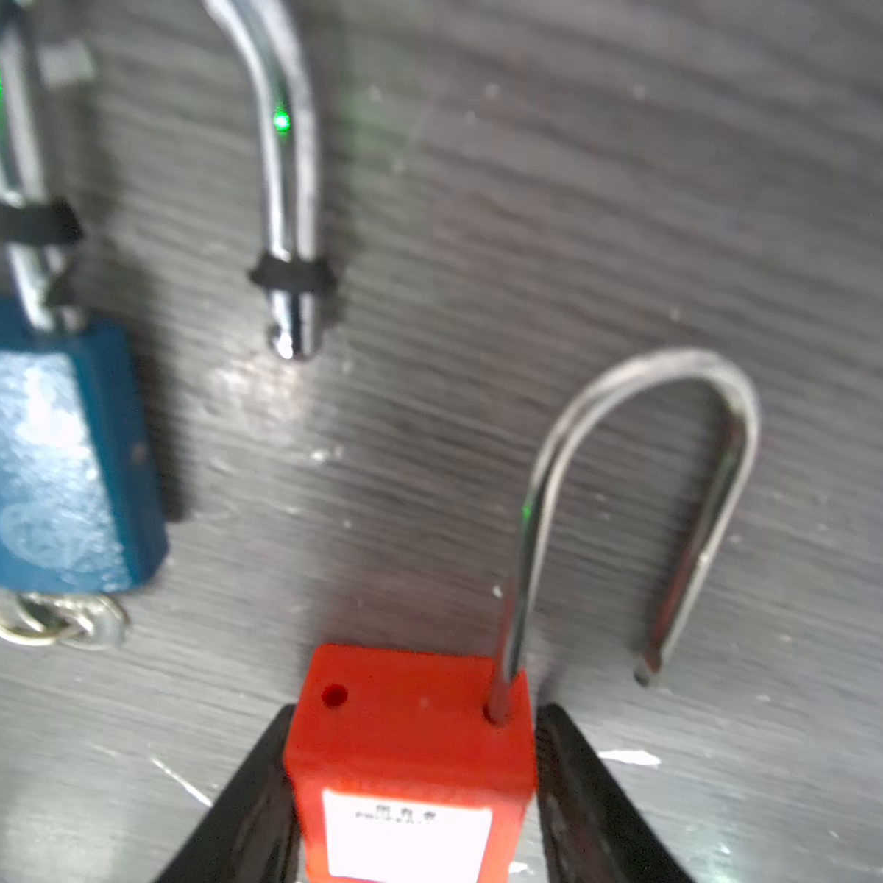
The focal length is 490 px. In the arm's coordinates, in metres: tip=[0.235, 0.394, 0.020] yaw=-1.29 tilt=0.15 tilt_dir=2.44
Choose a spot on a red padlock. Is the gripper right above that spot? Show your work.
Red padlock: at (409, 749)
Where the gripper would land: (421, 728)
Error right in the image ≈ -0.001 m
Error up in the image ≈ 0.016 m (as if seen from straight overhead; perspective puts the point's pixel below the landing spot)
Image right, in the arm's axes = (cos(yaw), sin(yaw)) = (cos(-1.29), sin(-1.29)) = (0.277, -0.961)
Image up, in the arm's axes = (-sin(yaw), cos(yaw)) = (0.961, 0.277)
Move = error right × image right + error up × image up = -0.001 × (0.277, -0.961) + 0.016 × (0.961, 0.277) = (0.015, 0.005) m
New position = tip + move = (0.235, 0.394) + (0.015, 0.005) = (0.250, 0.399) m
Distance to move = √(0.015² + 0.005²) = 0.016 m
Lined up (within 0.02 m)? 0.016 < 0.02, so yes
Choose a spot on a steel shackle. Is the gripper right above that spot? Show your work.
Steel shackle: at (664, 366)
Where the gripper would land: (421, 728)
Error right in the image ≈ 0.028 m
Error up in the image ≈ 0.069 m
Image right, in the arm's axes = (cos(yaw), sin(yaw)) = (cos(-1.29), sin(-1.29)) = (0.277, -0.961)
Image up, in the arm's axes = (-sin(yaw), cos(yaw)) = (0.961, 0.277)
Move = error right × image right + error up × image up = 0.028 × (0.277, -0.961) + 0.069 × (0.961, 0.277) = (0.074, -0.008) m
New position = tip + move = (0.235, 0.394) + (0.074, -0.008) = (0.309, 0.386) m
Distance to move = √(0.074² + (-0.008)²) = 0.074 m
Lined up (within 0.02 m)? 0.074 ≥ 0.02, so no
